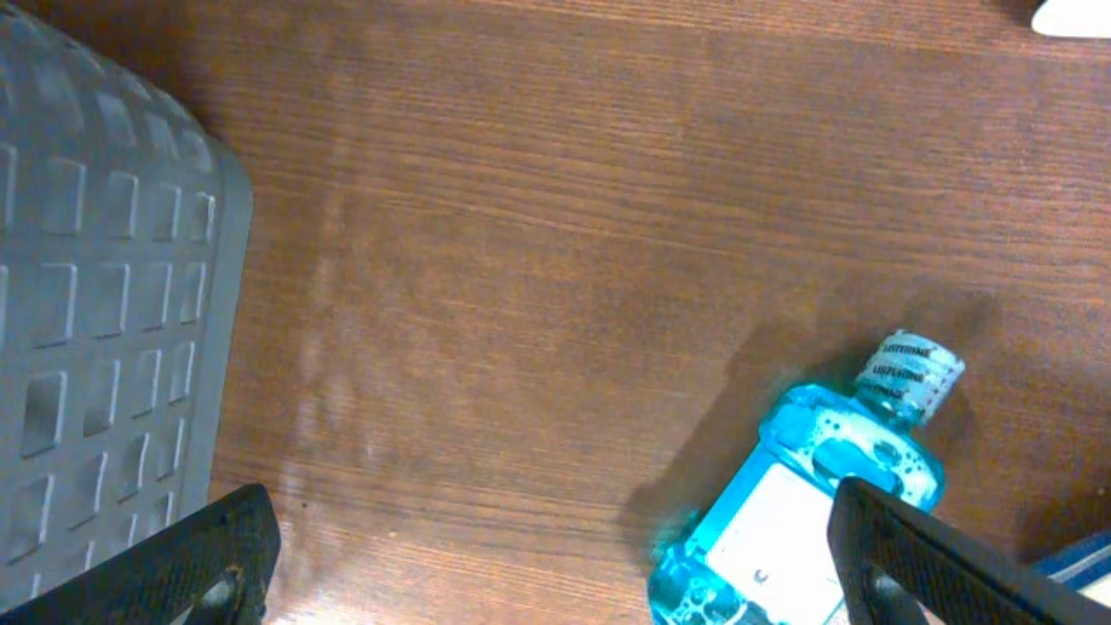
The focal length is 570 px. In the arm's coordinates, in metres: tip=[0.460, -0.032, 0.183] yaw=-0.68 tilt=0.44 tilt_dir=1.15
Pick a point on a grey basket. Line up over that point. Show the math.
Grey basket: pixel (125, 190)
Going straight down, the gripper lands at: (598, 367)
Gap right in the picture: about -0.177 m
Gap up in the picture: about 0.074 m
Picture right, in the arm's axes = (cos(yaw), sin(yaw)) = (cos(-0.68), sin(-0.68)) = (0.778, -0.629)
Picture up, in the arm's axes = (-sin(yaw), cos(yaw)) = (0.629, 0.778)
Move = gap right * picture right + gap up * picture up = -0.177 * (0.778, -0.629) + 0.074 * (0.629, 0.778) = (-0.091, 0.169) m
Target = tip + move = (0.460, -0.032) + (-0.091, 0.169) = (0.369, 0.137) m
Distance to move = sqrt((-0.091)^2 + 0.169^2) = 0.192 m
Lined up to begin with (within 0.02 m)? 0.192 >= 0.02, so no
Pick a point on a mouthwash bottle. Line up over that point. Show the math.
Mouthwash bottle: pixel (747, 573)
Going straight down, the gripper lands at: (598, 367)
Gap right in the picture: about 0.068 m
Gap up in the picture: about -0.086 m
Picture right, in the arm's axes = (cos(yaw), sin(yaw)) = (cos(-0.68), sin(-0.68)) = (0.778, -0.629)
Picture up, in the arm's axes = (-sin(yaw), cos(yaw)) = (0.629, 0.778)
Move = gap right * picture right + gap up * picture up = 0.068 * (0.778, -0.629) + (-0.086) * (0.629, 0.778) = (-0.001, -0.110) m
Target = tip + move = (0.460, -0.032) + (-0.001, -0.110) = (0.459, -0.142) m
Distance to move = sqrt((-0.001)^2 + (-0.110)^2) = 0.110 m
Lined up to begin with (within 0.02 m)? 0.110 >= 0.02, so no
